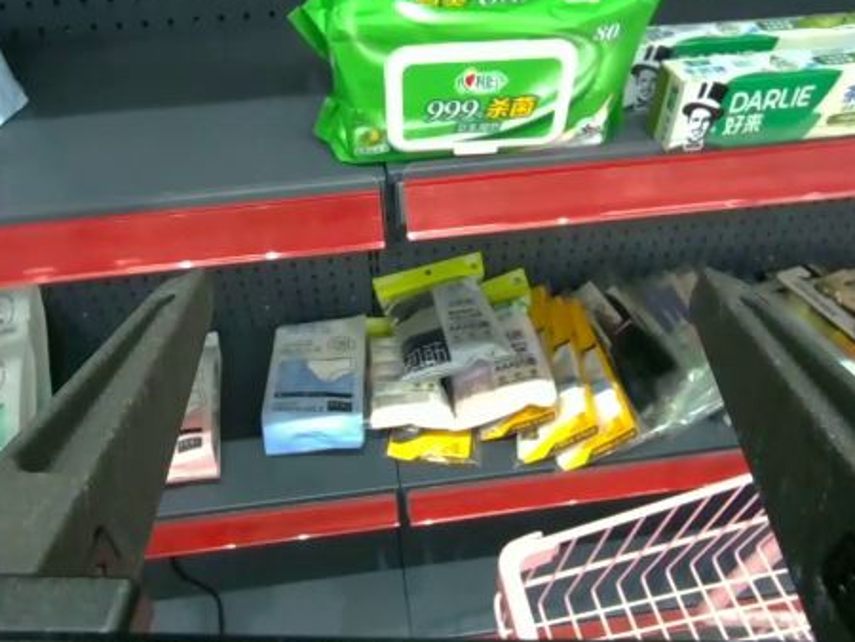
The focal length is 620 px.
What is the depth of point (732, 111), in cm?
39.9
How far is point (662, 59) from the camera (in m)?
0.421
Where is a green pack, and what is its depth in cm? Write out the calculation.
Position in the image: (759, 97)
Edge pixels: (818, 52), (825, 136)
Apparent size = sqrt((825 - 818)^2 + (136 - 52)^2) = 84 px
True size: about 5.5 cm
Distance = focal length * true size / apparent size = 620 * 5.5 / 84 = 40.6 cm
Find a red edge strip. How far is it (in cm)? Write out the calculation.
Position in the image: (848, 168)
Edge pixels: (705, 152), (711, 209)
Apparent size = sqrt((711 - 705)^2 + (209 - 152)^2) = 57 px
True size: about 4.0 cm
Distance = focal length * true size / apparent size = 620 * 4.0 / 57 = 43.5 cm
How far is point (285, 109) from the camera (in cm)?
48.2
